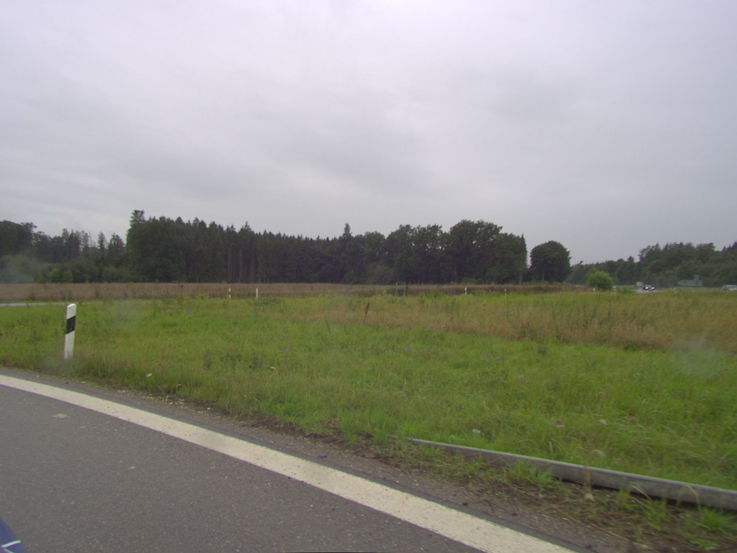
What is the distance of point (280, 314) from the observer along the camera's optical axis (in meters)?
15.0

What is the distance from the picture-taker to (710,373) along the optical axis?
6.14 metres

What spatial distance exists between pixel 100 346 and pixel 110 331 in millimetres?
2126

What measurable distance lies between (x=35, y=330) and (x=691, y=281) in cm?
9570

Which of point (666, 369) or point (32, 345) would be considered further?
point (32, 345)

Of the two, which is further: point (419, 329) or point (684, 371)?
point (419, 329)

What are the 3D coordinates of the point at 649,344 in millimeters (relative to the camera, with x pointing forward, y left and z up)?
(9284, -5416, -1275)

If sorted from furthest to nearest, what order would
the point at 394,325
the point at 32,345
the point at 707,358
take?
the point at 394,325
the point at 32,345
the point at 707,358

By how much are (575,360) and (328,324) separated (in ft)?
21.9

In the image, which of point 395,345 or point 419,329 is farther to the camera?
point 419,329

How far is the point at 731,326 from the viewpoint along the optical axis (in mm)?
10695

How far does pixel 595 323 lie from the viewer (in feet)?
37.6

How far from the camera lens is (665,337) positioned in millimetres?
9473

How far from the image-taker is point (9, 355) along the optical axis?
770 centimetres

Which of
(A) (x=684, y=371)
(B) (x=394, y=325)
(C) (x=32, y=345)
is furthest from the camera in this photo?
(B) (x=394, y=325)

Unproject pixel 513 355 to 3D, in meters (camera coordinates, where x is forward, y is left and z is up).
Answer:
(8.42, -2.58, -1.37)

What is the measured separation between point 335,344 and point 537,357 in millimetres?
3843

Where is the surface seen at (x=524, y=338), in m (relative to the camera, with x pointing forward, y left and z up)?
(10.56, -3.47, -1.35)

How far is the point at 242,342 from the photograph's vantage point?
1014 centimetres

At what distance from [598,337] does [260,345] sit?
707cm

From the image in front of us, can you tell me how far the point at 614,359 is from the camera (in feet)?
24.8

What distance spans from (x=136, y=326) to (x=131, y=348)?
3001mm

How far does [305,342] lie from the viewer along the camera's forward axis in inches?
364
